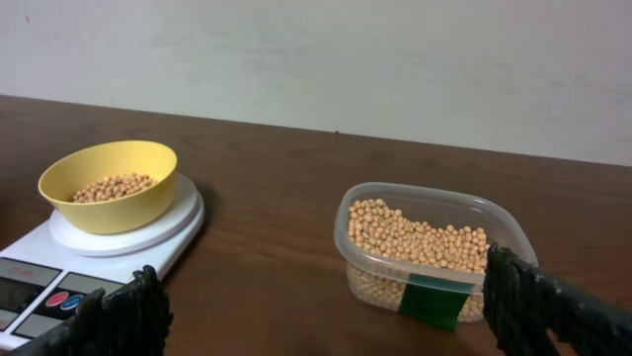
- Depth reading at point [515, 128]? Reply in plain English.
- Estimated at 55.0 cm.
- depth of point [268, 316]
Reply in plain English.
- Maybe 27.6 cm.
- Let me know the depth of point [67, 188]. Reply in plain English.
- Estimated at 31.5 cm.
- depth of point [604, 175] relative to point [66, 295], how much more
Reply in plain English.
- By about 26.2 cm.
- Depth to point [397, 226], please. Reply in plain English.
- I'd estimate 31.0 cm.
- Report the depth value at point [153, 251]. Reply in plain English.
- It's about 30.3 cm away.
- What distance is there between point [67, 188] and point [153, 251]? Reply in plain English.
- roughly 11.1 cm
